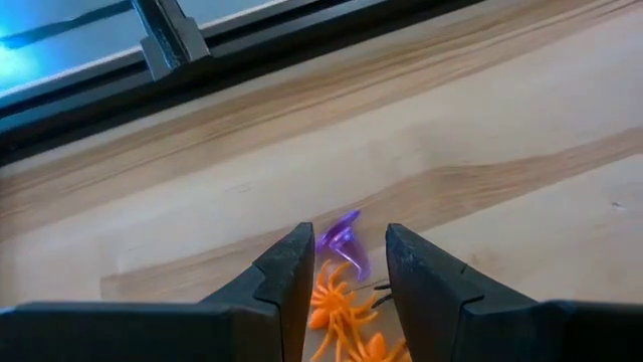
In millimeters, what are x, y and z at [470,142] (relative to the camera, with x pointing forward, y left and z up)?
(137, -62, 18)

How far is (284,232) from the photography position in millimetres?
131

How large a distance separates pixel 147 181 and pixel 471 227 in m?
0.14

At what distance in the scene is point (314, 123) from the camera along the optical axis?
0.483 ft

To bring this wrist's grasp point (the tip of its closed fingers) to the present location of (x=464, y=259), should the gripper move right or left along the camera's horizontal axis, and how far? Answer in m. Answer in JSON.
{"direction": "right", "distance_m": 0.043}

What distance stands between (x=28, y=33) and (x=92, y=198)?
117 mm

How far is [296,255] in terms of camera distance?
79 millimetres

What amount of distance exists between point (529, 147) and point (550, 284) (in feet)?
0.18

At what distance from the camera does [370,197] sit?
13.3 centimetres

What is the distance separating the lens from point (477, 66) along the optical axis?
150 millimetres

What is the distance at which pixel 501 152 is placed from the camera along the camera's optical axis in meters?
0.14

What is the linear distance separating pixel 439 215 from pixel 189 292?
0.10 meters

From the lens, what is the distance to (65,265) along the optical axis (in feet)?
0.44

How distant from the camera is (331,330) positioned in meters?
0.11

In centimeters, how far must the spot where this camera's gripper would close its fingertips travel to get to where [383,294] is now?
2.6

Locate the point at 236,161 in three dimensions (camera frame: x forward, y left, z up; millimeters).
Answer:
(144, 38, 10)

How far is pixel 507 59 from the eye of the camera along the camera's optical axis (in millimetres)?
150

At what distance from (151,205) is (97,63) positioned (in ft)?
0.23

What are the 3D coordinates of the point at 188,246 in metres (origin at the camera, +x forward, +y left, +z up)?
(0.132, 0.055, -0.026)

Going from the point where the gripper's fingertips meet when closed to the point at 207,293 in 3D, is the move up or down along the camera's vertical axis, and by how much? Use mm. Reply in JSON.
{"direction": "down", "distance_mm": 23}

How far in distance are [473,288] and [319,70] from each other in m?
0.12

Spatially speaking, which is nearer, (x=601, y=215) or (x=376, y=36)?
(x=601, y=215)

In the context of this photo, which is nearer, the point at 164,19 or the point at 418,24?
the point at 164,19

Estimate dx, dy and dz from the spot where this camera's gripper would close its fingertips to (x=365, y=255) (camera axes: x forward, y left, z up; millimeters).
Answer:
(14, -6, -8)

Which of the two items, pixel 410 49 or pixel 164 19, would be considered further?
pixel 410 49
